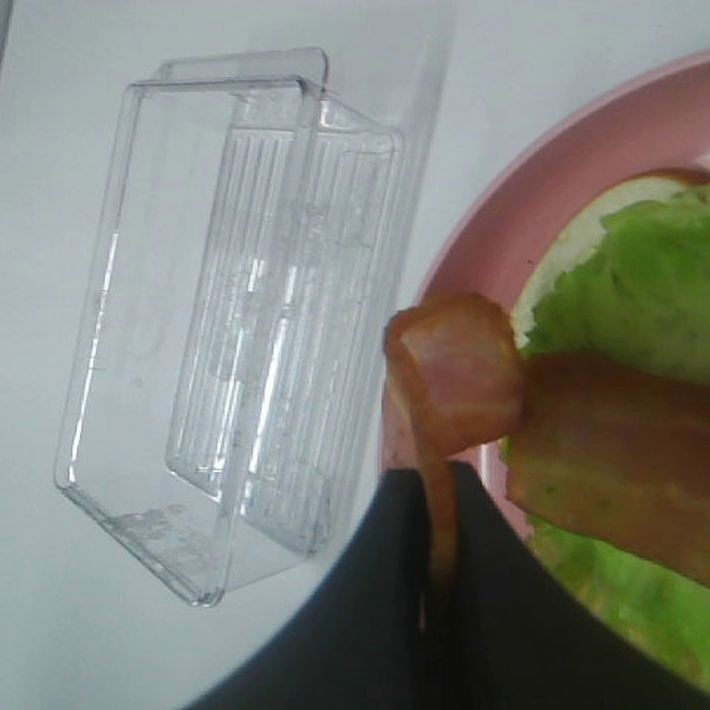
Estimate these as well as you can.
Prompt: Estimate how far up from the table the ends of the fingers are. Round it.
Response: 10cm

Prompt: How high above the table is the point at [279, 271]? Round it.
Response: 5cm

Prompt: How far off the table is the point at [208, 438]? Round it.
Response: 0cm

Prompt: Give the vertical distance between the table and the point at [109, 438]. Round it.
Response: 3cm

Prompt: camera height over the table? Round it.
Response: 20cm

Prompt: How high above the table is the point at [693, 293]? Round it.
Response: 3cm

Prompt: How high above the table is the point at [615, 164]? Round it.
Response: 2cm

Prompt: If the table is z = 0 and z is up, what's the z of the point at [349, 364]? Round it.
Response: 0cm

